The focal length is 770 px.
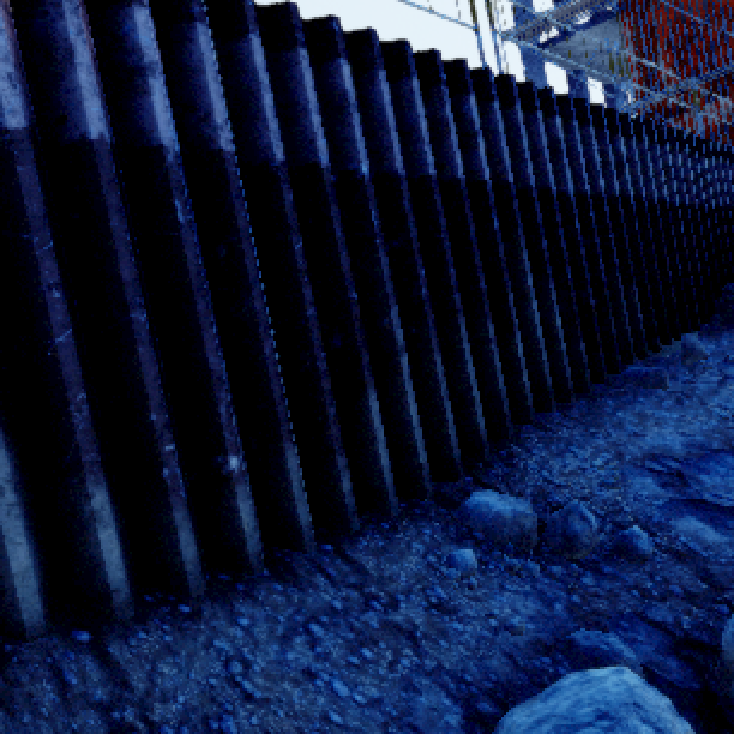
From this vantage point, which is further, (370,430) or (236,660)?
(370,430)

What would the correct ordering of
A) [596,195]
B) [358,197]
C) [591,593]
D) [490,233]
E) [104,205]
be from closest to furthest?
[104,205], [591,593], [358,197], [490,233], [596,195]

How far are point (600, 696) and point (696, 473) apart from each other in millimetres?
4143

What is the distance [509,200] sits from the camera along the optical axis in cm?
832

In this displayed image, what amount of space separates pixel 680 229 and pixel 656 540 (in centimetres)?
773

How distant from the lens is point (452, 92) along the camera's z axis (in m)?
7.91

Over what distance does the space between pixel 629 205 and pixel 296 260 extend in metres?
7.01

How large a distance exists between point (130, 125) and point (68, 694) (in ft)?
10.9

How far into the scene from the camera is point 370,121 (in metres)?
6.74

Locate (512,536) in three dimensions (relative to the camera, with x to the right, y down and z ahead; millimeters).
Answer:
(1109, 1326, 5925)

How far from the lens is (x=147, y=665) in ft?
12.5

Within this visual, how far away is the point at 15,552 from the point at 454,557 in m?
3.03

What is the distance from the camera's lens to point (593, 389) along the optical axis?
9228mm

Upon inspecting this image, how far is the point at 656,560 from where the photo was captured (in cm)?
604

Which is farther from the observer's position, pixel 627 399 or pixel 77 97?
pixel 627 399

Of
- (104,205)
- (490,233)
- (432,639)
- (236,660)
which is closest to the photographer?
(236,660)

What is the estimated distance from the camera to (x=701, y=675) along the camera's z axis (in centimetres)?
504

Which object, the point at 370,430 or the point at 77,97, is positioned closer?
the point at 77,97

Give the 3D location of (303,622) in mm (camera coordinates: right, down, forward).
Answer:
(-390, 1555, 4521)

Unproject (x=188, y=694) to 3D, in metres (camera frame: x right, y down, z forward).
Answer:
(-0.91, 1.67, 3.75)

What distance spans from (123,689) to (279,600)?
1207mm

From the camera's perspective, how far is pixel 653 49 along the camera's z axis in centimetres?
2561

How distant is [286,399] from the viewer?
5.45m
